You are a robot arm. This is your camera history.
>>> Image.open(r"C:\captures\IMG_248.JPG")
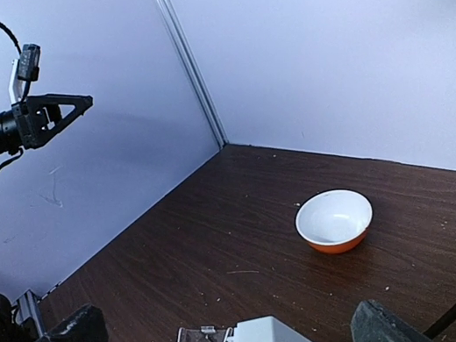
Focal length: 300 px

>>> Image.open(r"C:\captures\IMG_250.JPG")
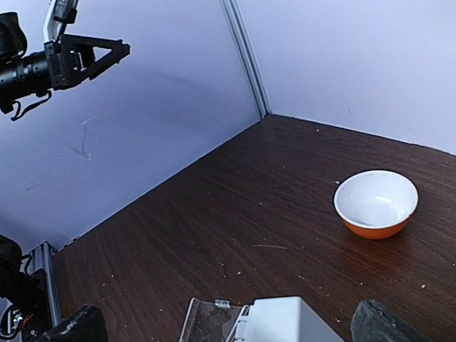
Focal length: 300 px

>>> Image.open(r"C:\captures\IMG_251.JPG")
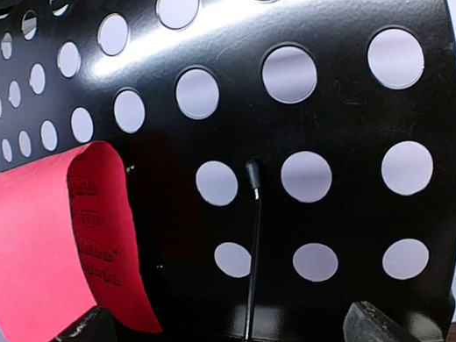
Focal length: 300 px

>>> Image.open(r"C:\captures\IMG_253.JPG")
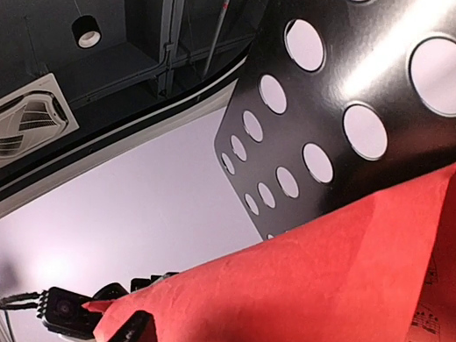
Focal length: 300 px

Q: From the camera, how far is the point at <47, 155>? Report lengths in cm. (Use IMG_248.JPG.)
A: 61.5 centimeters
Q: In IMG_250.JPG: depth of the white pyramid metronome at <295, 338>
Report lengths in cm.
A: 12.0 centimeters
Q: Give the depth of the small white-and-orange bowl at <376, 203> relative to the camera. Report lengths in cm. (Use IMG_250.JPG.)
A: 40.3 centimeters
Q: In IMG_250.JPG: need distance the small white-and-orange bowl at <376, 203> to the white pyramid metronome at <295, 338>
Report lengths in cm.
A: 34.1 centimeters
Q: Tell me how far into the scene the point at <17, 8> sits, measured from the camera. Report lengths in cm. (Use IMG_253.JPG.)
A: 166.6 centimeters
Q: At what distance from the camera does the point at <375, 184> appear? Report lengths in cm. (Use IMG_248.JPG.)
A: 52.0 centimeters
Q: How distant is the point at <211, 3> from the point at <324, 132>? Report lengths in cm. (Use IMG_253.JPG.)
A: 332.4 centimeters
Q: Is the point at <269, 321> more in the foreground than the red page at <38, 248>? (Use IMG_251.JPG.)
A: No
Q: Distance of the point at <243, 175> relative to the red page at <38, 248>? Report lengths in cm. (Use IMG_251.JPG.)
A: 11.5 centimeters
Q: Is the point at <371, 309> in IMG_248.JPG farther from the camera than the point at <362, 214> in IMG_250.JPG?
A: No
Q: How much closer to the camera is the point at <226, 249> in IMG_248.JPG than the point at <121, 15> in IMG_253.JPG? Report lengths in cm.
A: 197.2 centimeters
